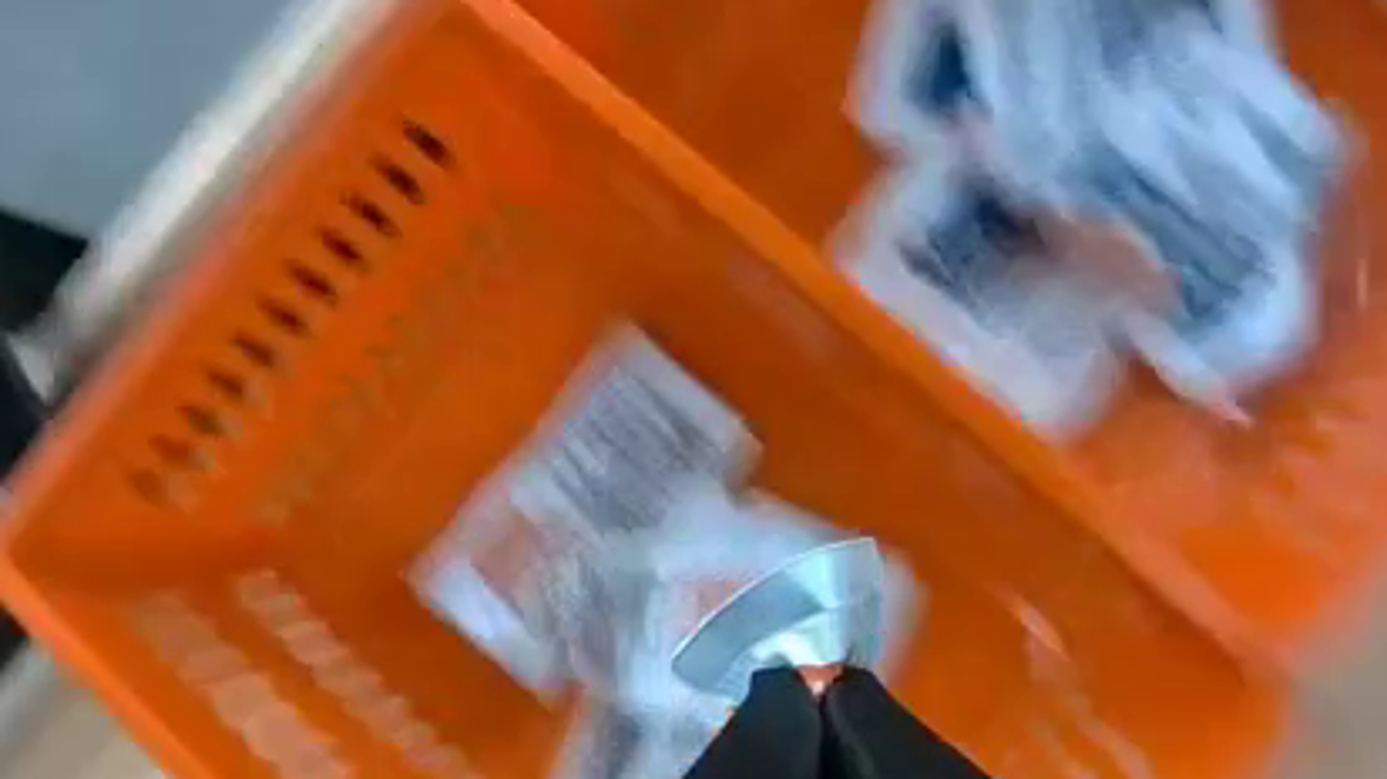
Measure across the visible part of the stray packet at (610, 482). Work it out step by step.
Physical size ≈ 6.0 cm
Endpoints: (474, 641), (695, 383)
Apparent size = √((695 − 474)² + (641 − 383)²) = 340 px
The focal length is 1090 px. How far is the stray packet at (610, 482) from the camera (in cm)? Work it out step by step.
Depth = focal length × physical size ÷ apparent size = 1090 × 6.0 ÷ 340 = 19.2 cm
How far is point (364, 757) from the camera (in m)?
0.175
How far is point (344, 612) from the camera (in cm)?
19.6
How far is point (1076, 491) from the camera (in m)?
0.127
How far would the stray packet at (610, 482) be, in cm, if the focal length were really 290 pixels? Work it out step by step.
Depth = focal length × physical size ÷ apparent size = 290 × 6.0 ÷ 340 = 5.1 cm
